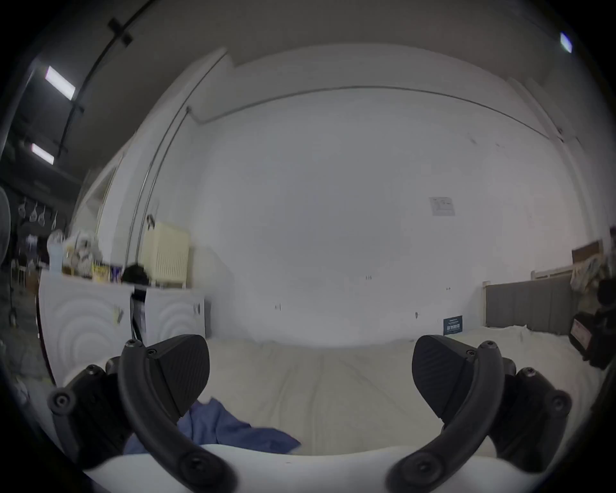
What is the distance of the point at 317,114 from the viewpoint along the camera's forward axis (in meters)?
1.626

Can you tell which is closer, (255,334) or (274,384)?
(274,384)

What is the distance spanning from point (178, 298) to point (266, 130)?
1.805 m

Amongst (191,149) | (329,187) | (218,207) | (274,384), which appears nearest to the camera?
(274,384)

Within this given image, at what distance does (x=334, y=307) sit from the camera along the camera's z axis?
1.180 m

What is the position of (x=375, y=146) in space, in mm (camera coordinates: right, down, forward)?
(601, -896, 1406)

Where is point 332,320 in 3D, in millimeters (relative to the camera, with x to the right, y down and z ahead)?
(159, 491, 1161)

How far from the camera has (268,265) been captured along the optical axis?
1.341 metres

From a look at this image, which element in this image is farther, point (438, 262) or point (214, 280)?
point (214, 280)

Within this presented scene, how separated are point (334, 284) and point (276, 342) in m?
0.571

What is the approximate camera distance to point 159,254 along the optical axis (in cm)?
107.0

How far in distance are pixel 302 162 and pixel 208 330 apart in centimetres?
168.2

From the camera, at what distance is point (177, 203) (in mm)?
1735

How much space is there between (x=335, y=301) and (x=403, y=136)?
160.1 centimetres

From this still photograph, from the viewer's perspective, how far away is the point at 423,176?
4.155 ft

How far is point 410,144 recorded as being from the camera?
1354mm

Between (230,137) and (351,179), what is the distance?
61.23 inches

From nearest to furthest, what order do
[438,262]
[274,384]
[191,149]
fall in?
[274,384], [438,262], [191,149]

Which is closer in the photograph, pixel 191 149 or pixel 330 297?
pixel 330 297

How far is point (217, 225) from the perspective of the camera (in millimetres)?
1530

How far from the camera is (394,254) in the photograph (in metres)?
1.184

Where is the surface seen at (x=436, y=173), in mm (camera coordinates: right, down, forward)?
(1107, -641, 1248)

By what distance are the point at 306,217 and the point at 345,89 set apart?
1831mm
